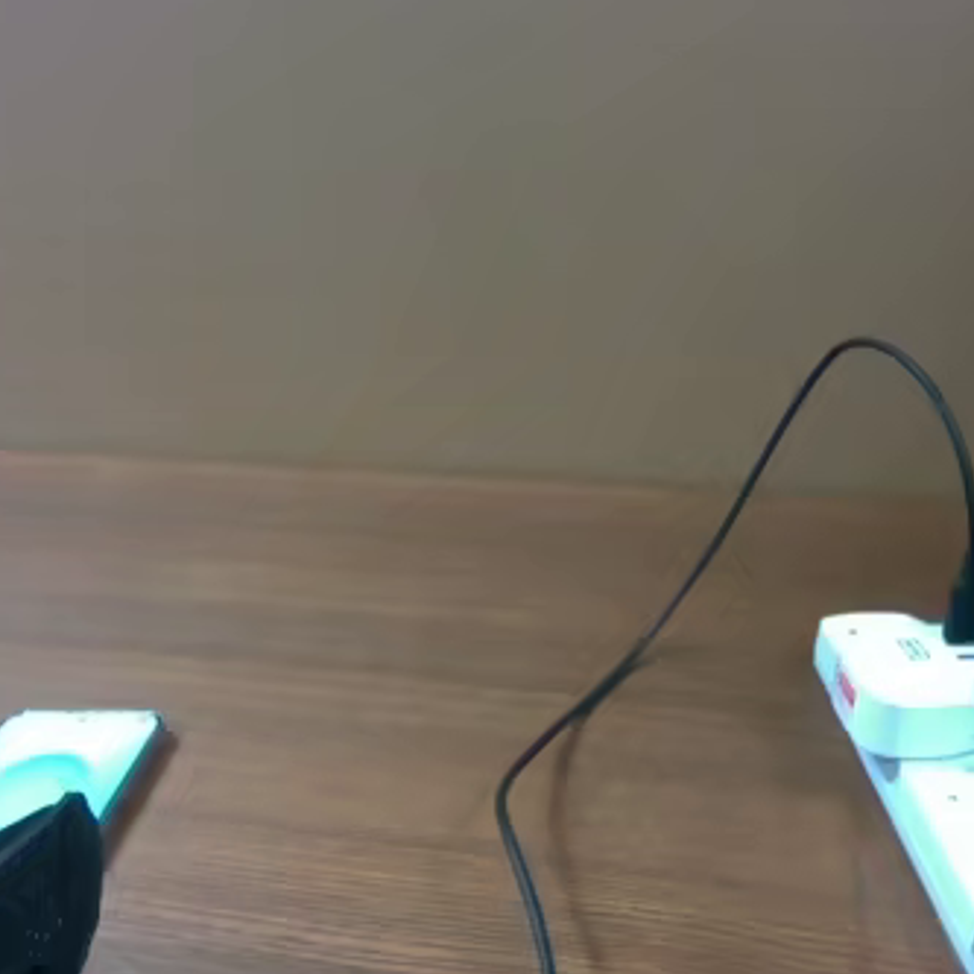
the charger at x=969, y=603 along-axis offset from the fingertips (mm): 242
sideways offset of the charger at x=969, y=603 from fingertips (mm; positive means right): +155
